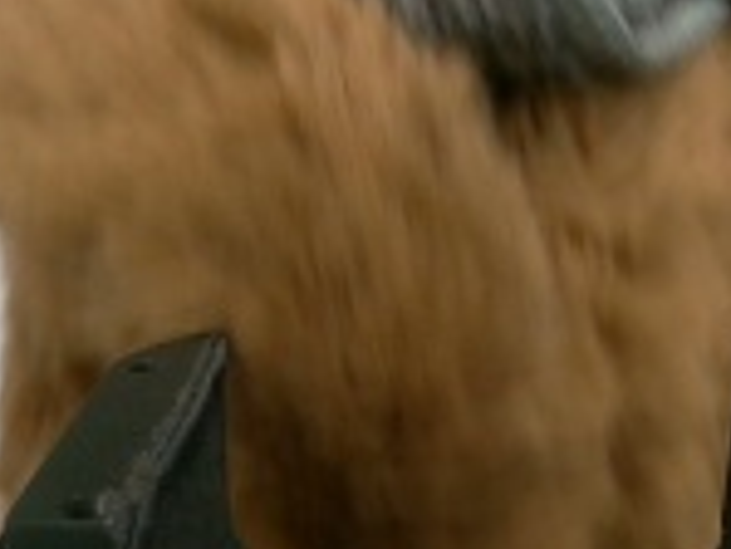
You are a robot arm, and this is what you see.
Prompt: What's the camera's distance to the spot at 282,218?
(A) 57 millimeters (B) 102 millimeters
Response: B

Prompt: does the spot at 169,61 sit further than 270 millimeters away from the lens
(A) Yes (B) No
Response: B

Prompt: Which is farther away in this picture, the spot at 674,95 or the spot at 434,321?
(A) the spot at 674,95 (B) the spot at 434,321
Response: A

